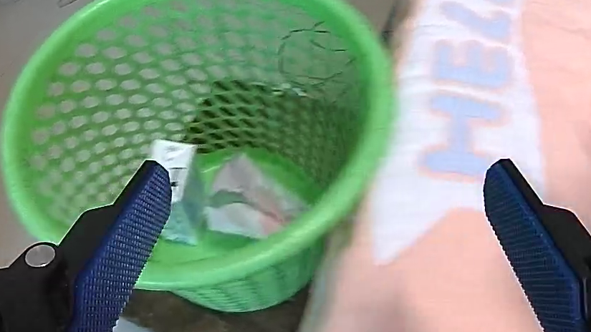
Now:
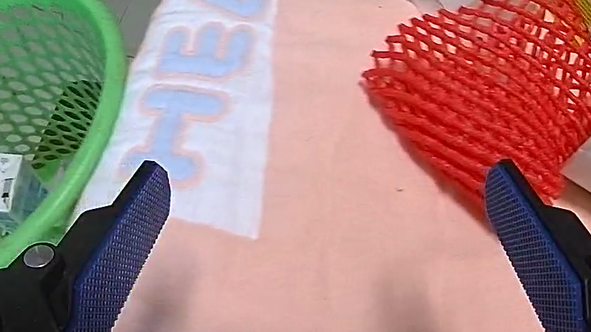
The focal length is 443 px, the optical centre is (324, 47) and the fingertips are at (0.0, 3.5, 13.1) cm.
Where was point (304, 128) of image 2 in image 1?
[566, 140]
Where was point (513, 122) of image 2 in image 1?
out of view
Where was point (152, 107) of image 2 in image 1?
[439, 110]
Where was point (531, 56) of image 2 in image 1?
out of view
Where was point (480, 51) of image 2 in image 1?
out of view
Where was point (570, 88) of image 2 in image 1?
out of view
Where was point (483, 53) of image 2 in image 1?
out of view
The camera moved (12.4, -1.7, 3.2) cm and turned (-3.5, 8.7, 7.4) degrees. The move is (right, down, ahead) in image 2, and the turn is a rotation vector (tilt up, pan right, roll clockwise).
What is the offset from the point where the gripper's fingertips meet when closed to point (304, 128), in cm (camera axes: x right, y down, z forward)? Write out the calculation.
Match in image 1: (566, 140)
Lens distortion: too large to triangulate
Estimated depth ≈ 22.4 cm
Right of the camera = (x - centre x) * depth / focal length = (304 - 324) * 22.4 / 443 = -1.0 cm
Down from the camera = (y - centre y) * depth / focal length = (128 - 47) * 22.4 / 443 = 4.1 cm
Offset = (right, down, depth) - fingertips = (-1.0, 4.1, 22.4) - (0.0, 3.5, 13.1) = (-1.0, 0.6, 9.3) cm
Between the fingers? no
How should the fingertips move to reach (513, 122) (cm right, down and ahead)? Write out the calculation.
Match in image 1: out of view, so can't triangulate
Estimated depth ≈ 19.3 cm
Right of the camera ≈ 8.9 cm
Down from the camera ≈ 3.6 cm
Offset = (right, down, depth) - fingertips = (8.9, 3.6, 19.3) - (0.0, 3.5, 13.1) = (8.9, 0.1, 6.2) cm
Between the fingers? no
